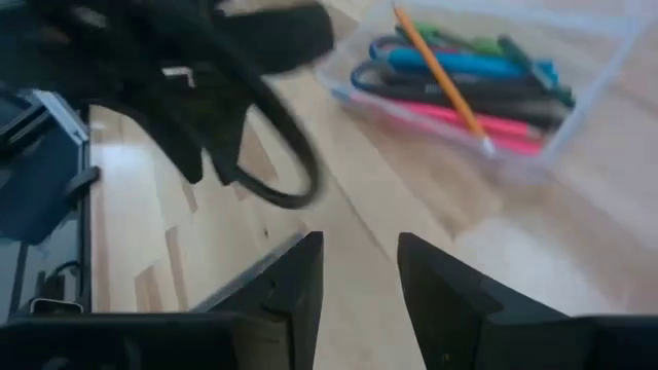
Within 0.04 metres, is the end effector aimed at the orange pencil near (442, 71)? no
Within 0.046 metres, is the end effector aimed at the pink marker near (483, 121)? no
Within 0.05 metres, is the end effector aimed at the blue marker near (464, 63)? no
Within 0.05 metres, is the end effector aimed at the black pen near (483, 95)? no
How much farther forward along the approach axis is the orange pencil near (442, 71) than the fingertips? 0.191 metres
